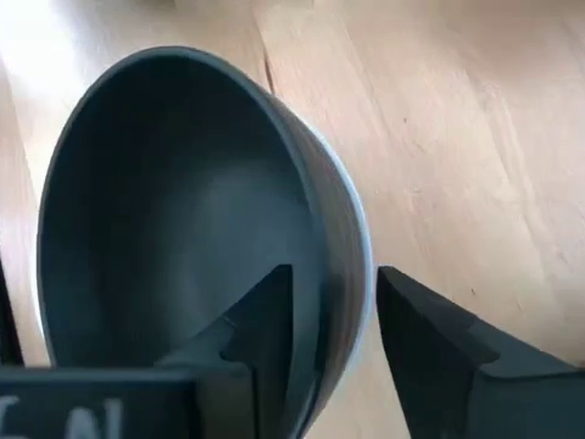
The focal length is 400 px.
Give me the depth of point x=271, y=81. 219 mm
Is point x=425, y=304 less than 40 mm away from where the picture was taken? no
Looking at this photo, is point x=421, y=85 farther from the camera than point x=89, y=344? yes
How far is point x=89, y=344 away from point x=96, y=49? 195 mm
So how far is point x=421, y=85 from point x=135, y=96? 133 mm
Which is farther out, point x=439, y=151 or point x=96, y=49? point x=96, y=49
